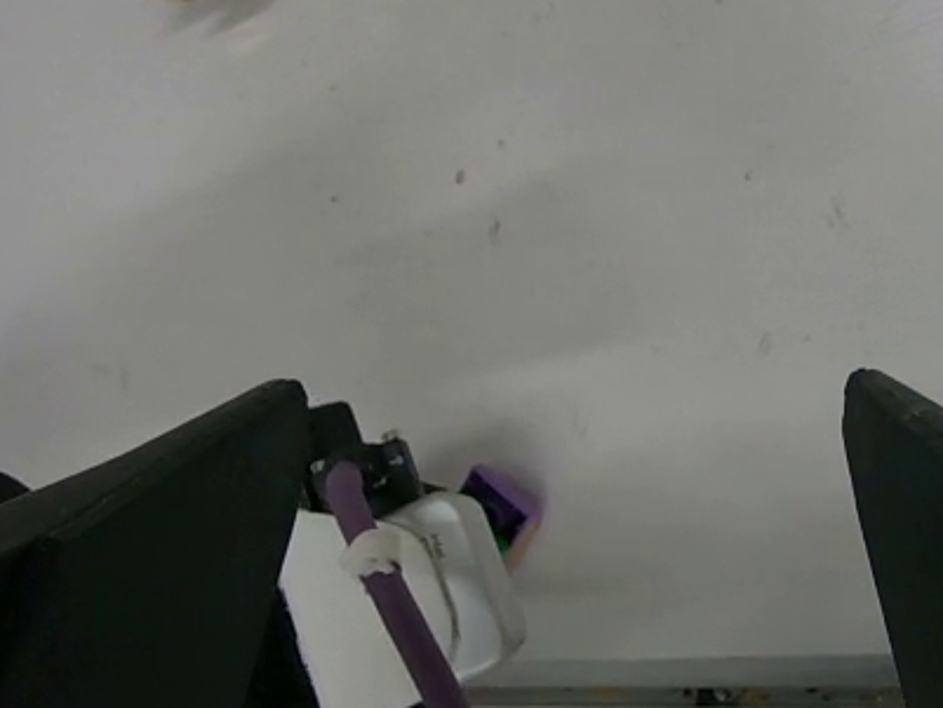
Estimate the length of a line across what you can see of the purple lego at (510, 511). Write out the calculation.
Real size ≈ 3.6 cm
Edges: (481, 467), (529, 539)
Size in the image = √((529 − 481)² + (539 − 467)²) = 87 px
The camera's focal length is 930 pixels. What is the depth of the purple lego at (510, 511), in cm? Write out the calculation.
Distance from the camera = focal length × real size ÷ size in the image = 930 × 3.6 ÷ 87 = 38.5 cm
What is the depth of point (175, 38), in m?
0.454
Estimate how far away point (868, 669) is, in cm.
33.0
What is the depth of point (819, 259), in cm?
32.1
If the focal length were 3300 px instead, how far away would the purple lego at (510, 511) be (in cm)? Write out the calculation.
Distance from the camera = focal length × real size ÷ size in the image = 3300 × 3.6 ÷ 87 = 136.6 cm
